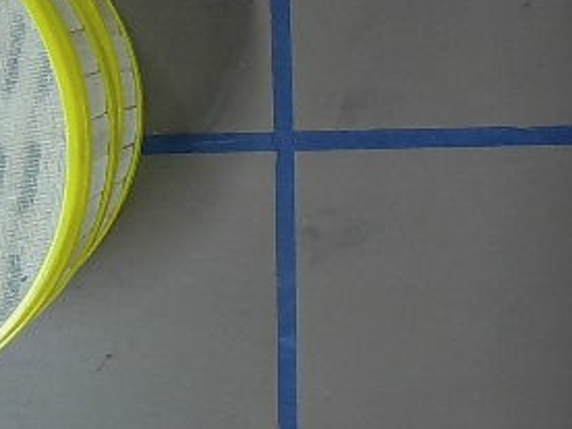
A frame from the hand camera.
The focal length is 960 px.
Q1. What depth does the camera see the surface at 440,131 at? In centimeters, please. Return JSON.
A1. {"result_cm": 48.6}

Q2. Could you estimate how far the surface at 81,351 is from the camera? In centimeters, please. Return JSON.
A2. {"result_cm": 50.2}

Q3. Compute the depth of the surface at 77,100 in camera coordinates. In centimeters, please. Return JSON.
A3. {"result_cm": 35.6}

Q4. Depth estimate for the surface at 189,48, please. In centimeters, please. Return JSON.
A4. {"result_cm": 47.9}

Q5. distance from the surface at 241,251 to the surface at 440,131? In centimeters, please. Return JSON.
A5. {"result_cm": 11.9}

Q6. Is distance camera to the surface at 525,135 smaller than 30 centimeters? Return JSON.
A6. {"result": false}

